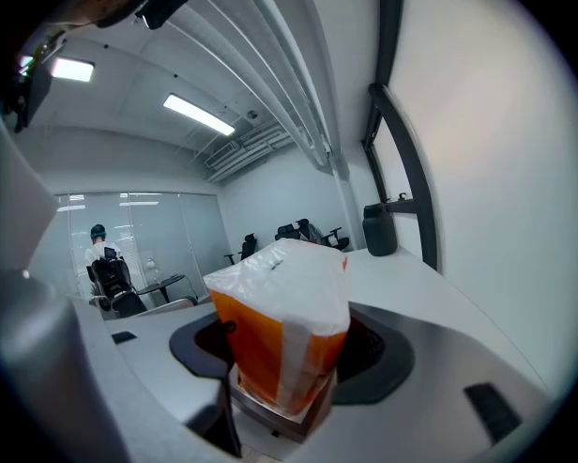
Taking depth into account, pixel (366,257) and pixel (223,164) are 3.51 metres apart.
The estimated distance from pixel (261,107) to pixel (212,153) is 1.78 metres.
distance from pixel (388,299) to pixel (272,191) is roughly 3.19 metres
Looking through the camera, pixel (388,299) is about 0.28 metres away.
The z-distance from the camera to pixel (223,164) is 3.01 metres.
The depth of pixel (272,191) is 3.21 metres.
